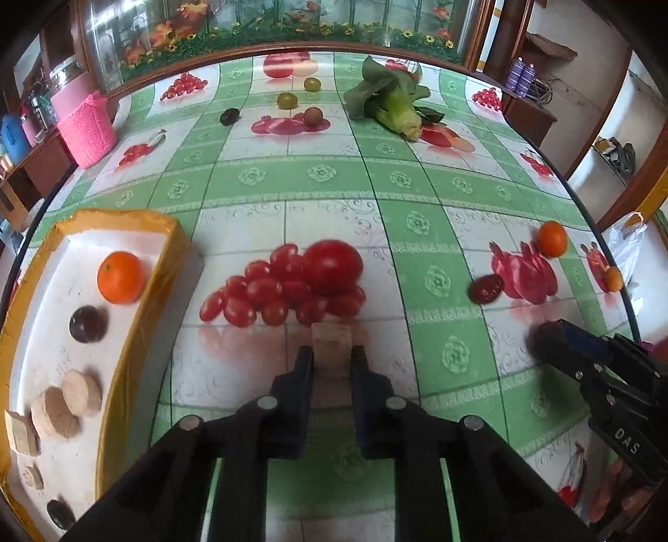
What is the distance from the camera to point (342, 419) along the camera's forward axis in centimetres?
11.5

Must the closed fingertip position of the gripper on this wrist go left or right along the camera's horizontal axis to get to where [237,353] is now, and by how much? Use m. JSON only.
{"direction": "left", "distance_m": 0.049}

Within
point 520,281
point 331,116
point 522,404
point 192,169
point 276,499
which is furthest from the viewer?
point 331,116

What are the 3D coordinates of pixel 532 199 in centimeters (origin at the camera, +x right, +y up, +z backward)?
(24.2, 10.5, -22.2)

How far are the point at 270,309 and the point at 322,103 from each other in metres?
0.291

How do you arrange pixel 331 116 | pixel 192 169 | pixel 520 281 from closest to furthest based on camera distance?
pixel 520 281 → pixel 192 169 → pixel 331 116

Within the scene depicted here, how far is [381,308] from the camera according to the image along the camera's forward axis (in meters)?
0.144

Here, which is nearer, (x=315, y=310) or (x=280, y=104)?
(x=315, y=310)

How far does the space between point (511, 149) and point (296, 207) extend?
0.361 meters

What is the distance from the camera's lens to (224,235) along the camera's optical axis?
0.531 feet

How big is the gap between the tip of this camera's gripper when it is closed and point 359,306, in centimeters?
3.2

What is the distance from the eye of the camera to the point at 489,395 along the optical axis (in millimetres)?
122

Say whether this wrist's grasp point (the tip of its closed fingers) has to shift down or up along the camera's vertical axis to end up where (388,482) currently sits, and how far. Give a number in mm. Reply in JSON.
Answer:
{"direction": "down", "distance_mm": 63}

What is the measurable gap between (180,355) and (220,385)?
0.029 meters

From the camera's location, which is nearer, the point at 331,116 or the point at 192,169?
the point at 192,169

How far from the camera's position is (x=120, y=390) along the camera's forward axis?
77mm

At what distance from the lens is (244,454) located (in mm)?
51

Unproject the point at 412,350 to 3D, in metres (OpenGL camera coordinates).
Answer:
(0.046, -0.035, -0.134)

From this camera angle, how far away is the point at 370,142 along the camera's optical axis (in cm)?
22.9

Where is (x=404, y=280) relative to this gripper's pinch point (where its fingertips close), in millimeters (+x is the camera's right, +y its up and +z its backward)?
(47, 39, -23)

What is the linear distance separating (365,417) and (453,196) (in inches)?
7.99

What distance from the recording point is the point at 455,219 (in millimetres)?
186

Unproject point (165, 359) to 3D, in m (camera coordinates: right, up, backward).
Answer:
(-0.091, -0.040, -0.118)

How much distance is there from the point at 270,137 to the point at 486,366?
272 mm

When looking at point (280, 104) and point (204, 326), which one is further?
point (280, 104)

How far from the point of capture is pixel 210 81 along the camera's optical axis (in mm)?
294

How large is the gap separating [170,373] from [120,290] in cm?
5.9
